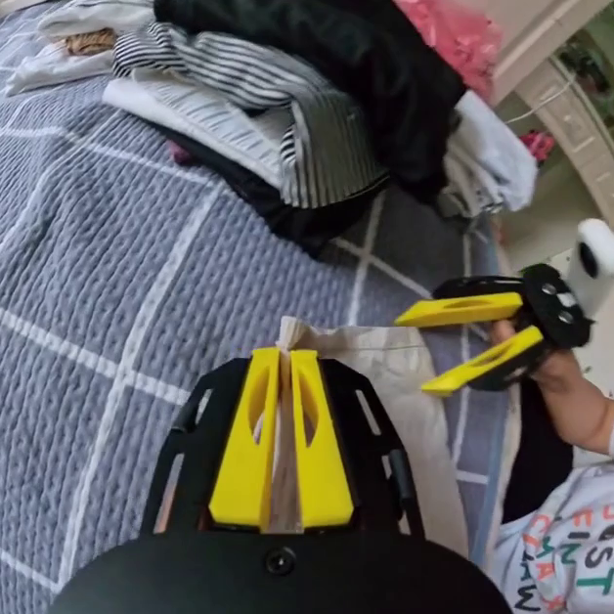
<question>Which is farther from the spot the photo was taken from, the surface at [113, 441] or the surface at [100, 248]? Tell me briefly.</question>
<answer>Probably the surface at [100, 248].</answer>
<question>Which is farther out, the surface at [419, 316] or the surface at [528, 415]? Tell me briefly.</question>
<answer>the surface at [528, 415]</answer>
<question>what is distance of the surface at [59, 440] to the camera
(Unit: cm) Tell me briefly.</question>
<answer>Roughly 11 cm from the viewpoint.</answer>
